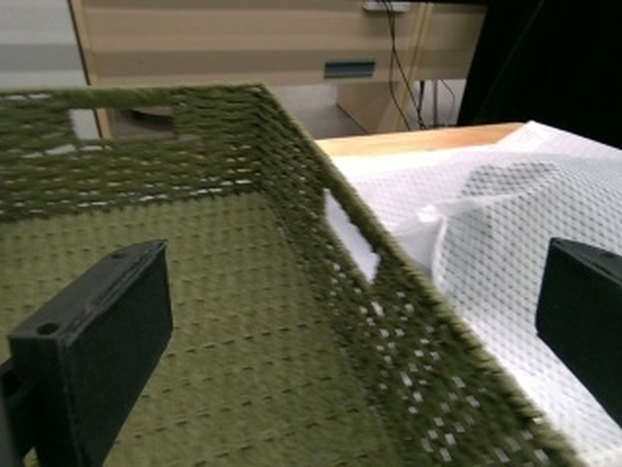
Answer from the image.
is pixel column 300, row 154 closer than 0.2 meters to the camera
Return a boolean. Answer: false
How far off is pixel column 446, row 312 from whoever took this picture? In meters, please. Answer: approx. 0.185 meters
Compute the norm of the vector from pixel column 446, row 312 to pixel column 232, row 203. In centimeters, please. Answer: approx. 28.2 centimeters
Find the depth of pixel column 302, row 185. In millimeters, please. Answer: approx. 327 millimeters
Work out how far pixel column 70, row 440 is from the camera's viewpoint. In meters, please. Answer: approx. 0.061 meters
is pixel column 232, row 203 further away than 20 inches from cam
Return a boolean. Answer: false
